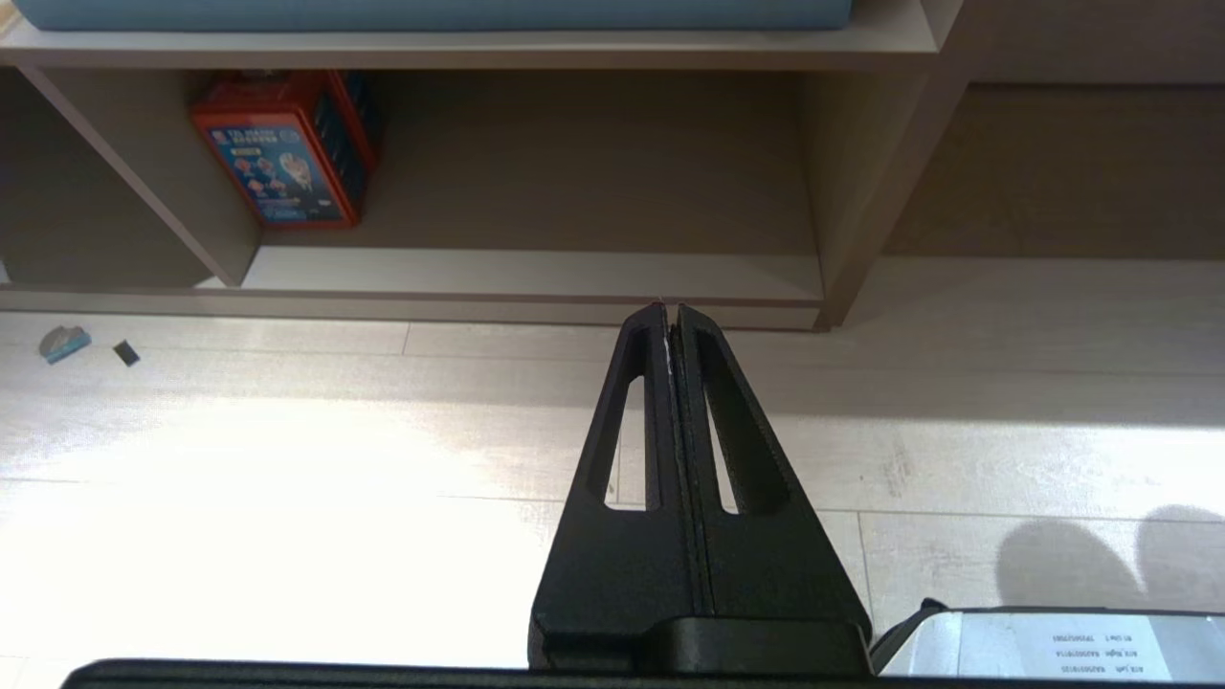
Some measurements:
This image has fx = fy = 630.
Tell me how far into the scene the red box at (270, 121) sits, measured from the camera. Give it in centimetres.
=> 72.6 centimetres
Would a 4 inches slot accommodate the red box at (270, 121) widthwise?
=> no
